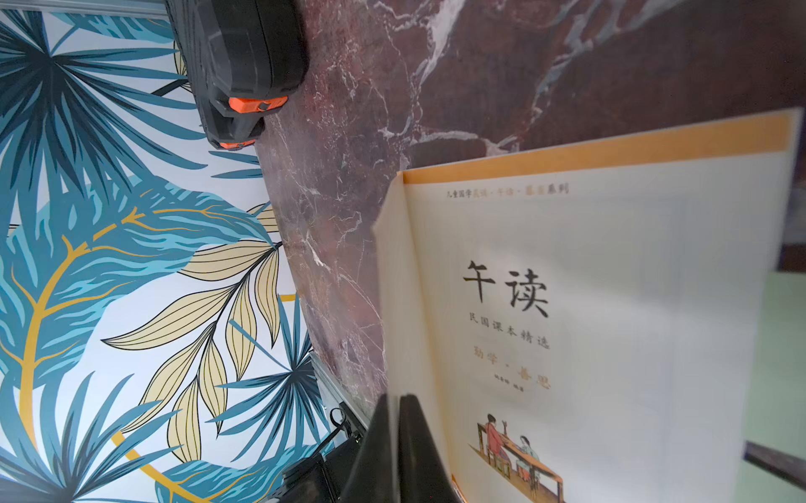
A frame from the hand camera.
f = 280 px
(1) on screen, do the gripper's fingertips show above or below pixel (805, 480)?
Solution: Above
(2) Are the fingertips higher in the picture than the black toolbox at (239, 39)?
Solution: No
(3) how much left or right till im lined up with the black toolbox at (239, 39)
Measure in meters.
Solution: 0.127 meters left
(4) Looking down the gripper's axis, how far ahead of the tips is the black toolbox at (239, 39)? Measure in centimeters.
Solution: Around 20.5 centimeters
